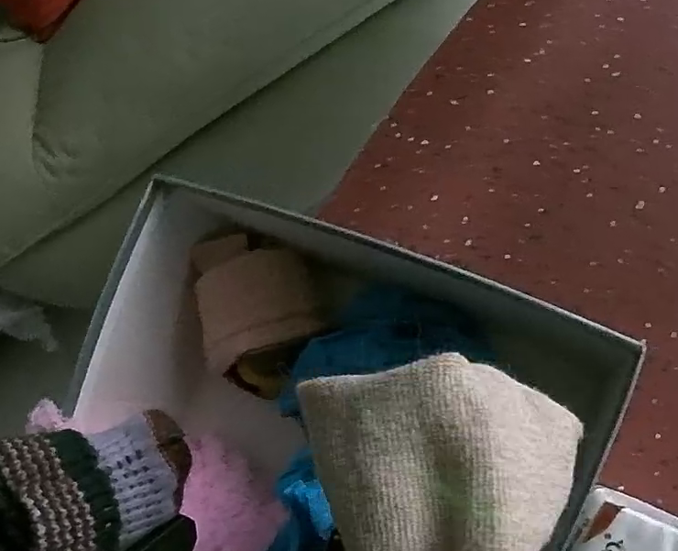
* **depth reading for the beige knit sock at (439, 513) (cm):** 9
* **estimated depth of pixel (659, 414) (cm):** 22
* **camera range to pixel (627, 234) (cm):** 25
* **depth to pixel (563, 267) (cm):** 26
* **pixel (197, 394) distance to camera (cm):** 29
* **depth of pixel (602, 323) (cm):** 24
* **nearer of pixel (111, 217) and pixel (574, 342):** pixel (574, 342)
